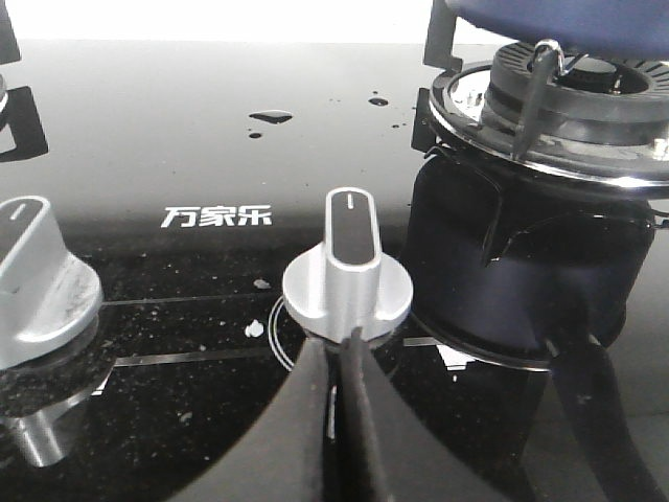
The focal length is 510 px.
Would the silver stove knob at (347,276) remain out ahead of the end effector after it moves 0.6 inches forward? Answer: Yes
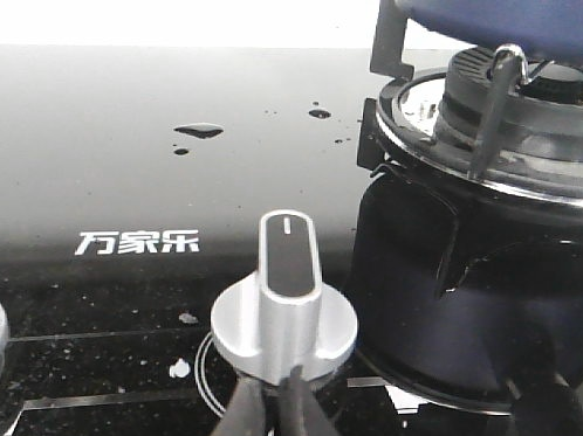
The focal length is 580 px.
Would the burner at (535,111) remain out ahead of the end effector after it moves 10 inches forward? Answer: No
